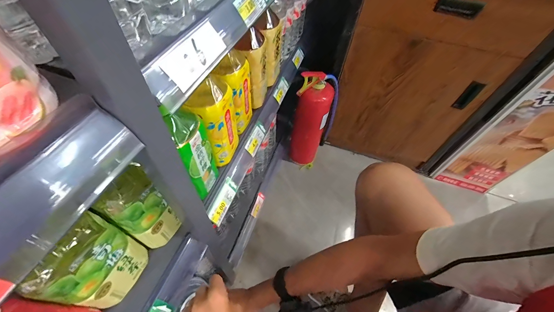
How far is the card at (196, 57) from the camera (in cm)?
25.5
